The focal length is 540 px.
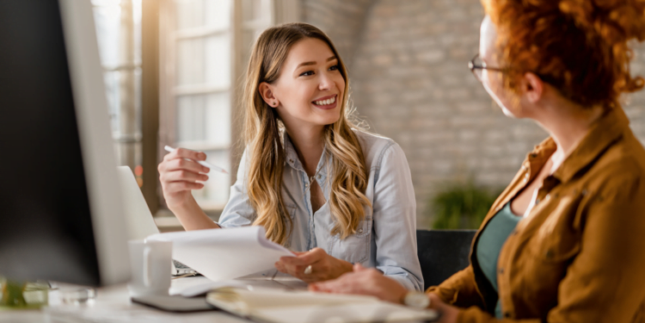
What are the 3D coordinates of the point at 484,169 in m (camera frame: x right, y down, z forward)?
(1.23, 0.06, 4.06)

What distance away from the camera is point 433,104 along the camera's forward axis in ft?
14.0

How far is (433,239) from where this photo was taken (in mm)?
1420

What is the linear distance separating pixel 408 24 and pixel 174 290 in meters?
3.77

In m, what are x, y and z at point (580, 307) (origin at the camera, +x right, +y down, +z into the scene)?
(0.33, 0.19, 0.68)

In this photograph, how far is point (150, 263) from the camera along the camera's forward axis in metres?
0.90

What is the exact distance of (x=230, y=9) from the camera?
3629mm

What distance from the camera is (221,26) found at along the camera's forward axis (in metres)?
3.66

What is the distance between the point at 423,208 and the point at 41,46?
393 cm

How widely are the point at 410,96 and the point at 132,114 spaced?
215cm

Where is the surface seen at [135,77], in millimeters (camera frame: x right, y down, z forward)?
(-1237, -557, 3539)

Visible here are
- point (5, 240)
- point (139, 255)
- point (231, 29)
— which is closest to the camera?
point (5, 240)

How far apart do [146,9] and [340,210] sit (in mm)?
2582

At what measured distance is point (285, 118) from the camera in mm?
1801

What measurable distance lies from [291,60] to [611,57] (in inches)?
41.5

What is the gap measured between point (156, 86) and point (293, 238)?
2.31 metres

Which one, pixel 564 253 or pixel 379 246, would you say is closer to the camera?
pixel 564 253

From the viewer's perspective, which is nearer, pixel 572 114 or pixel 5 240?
pixel 5 240

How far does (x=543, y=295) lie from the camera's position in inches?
30.8

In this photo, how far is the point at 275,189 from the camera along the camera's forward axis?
162cm

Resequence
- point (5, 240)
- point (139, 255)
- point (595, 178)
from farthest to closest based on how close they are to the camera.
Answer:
point (139, 255) → point (595, 178) → point (5, 240)

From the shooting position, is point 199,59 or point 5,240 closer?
point 5,240

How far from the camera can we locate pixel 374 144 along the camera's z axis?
1.62m
